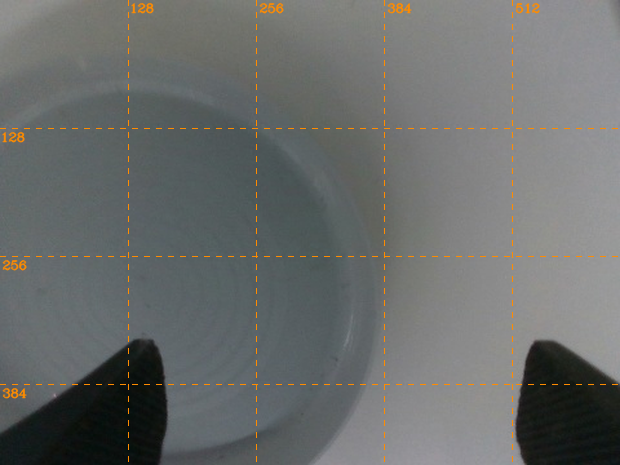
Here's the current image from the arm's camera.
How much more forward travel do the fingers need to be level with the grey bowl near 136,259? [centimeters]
11.7 cm
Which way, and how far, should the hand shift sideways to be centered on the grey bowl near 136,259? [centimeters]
Left by 7.7 cm
